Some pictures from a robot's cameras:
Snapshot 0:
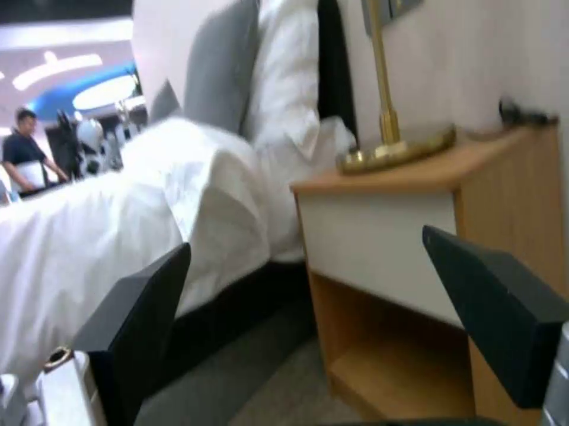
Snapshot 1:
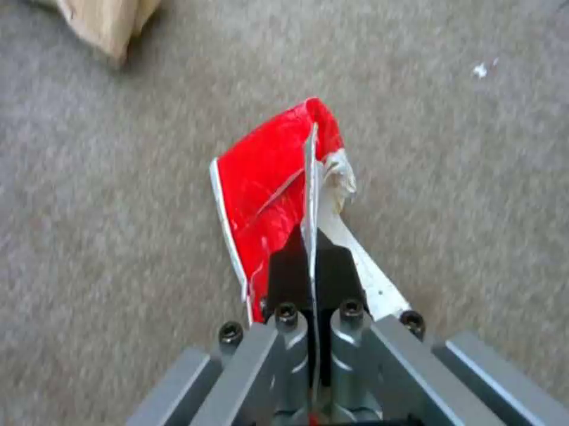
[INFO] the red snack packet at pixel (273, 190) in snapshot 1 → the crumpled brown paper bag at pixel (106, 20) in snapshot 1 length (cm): 13.0
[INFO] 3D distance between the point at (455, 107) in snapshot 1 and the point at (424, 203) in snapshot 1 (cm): 7.6
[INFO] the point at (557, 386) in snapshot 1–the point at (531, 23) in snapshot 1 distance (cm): 24.5
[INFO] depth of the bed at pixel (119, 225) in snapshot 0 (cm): 53.4
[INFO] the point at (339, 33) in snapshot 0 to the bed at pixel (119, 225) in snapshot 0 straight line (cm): 72.8
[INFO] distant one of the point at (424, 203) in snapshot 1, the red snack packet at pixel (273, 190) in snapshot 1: point at (424, 203) in snapshot 1
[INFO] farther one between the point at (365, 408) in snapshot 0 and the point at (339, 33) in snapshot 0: point at (339, 33) in snapshot 0
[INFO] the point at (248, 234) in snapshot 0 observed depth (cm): 63.3
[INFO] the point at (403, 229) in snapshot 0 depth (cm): 43.7
